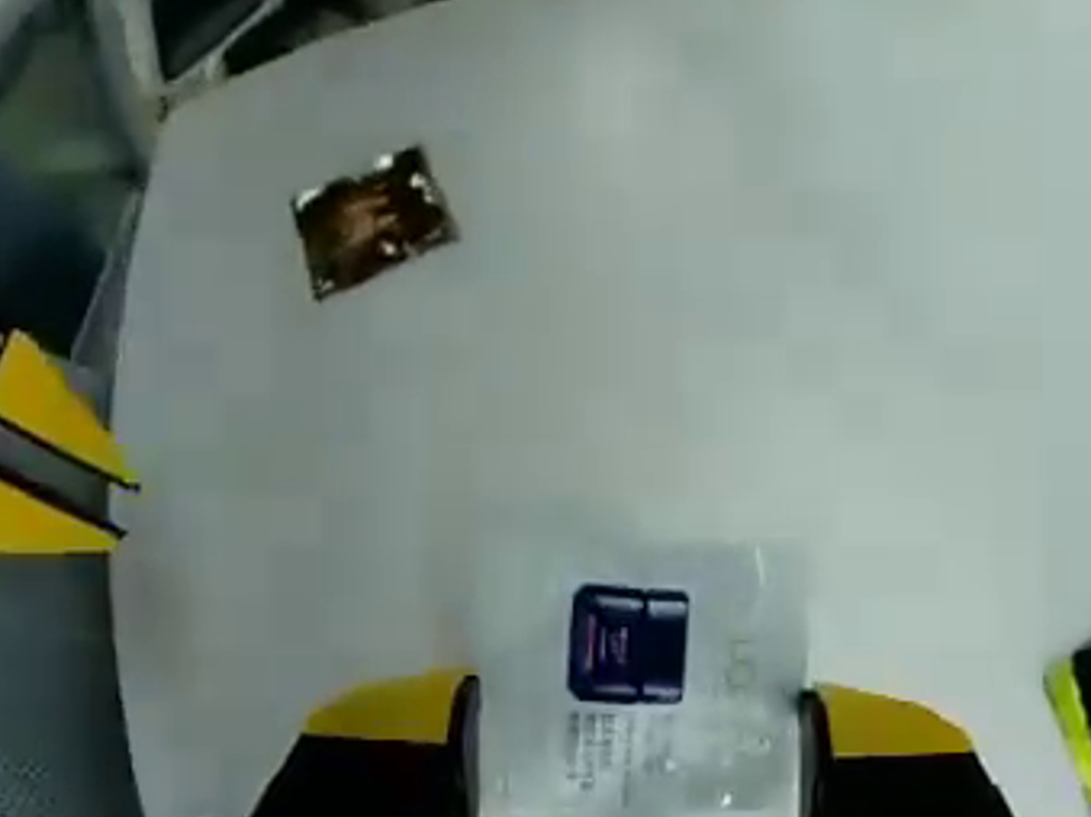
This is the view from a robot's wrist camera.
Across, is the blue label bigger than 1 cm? yes
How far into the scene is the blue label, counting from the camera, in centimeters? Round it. 11 cm
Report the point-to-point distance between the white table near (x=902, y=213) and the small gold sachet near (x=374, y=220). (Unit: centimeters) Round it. 21 cm
